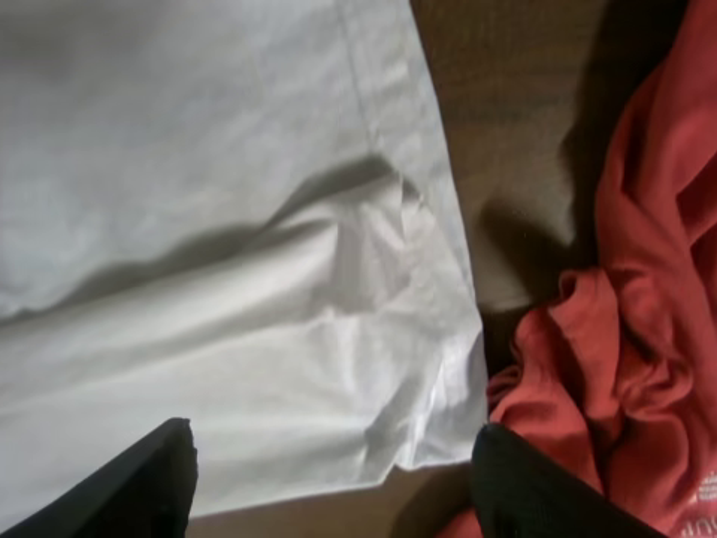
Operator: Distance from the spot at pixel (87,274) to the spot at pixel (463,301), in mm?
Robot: Around 172 mm.
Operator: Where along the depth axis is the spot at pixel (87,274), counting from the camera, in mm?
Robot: Around 217 mm.
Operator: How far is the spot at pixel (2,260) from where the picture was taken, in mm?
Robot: Around 216 mm.
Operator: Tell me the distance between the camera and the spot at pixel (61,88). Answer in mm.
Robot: Around 189 mm.
